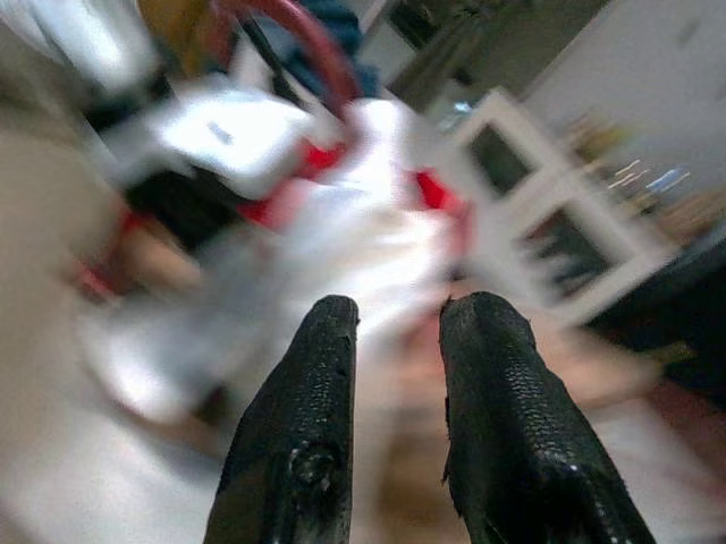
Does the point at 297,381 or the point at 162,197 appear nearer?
the point at 297,381

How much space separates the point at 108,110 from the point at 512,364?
0.684 ft

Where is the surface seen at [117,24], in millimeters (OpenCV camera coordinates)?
(-107, -106, 198)

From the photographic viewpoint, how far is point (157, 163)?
19.8 centimetres

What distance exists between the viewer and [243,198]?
0.193m

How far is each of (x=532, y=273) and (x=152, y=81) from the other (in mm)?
805

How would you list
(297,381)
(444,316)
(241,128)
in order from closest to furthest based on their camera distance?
1. (297,381)
2. (444,316)
3. (241,128)

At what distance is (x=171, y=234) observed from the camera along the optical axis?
0.238 metres

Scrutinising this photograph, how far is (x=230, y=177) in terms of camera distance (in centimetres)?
18.3

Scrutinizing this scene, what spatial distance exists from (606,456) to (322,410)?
1.45 inches

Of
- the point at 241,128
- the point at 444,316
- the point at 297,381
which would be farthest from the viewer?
the point at 241,128

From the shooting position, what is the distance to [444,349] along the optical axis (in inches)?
3.72

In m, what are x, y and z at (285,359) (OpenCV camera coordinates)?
(-0.013, 0.015, 0.075)

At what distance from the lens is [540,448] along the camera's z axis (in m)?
0.057

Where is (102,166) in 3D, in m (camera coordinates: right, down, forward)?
(-0.116, -0.045, 0.201)

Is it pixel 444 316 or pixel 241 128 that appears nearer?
pixel 444 316

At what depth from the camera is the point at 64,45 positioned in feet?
0.618

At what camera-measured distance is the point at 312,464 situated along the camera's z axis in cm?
5.6

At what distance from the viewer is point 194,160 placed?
0.608 feet

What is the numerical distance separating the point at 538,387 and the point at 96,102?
8.55 inches

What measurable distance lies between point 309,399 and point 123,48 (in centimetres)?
20.4

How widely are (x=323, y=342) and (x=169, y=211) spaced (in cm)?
17.9
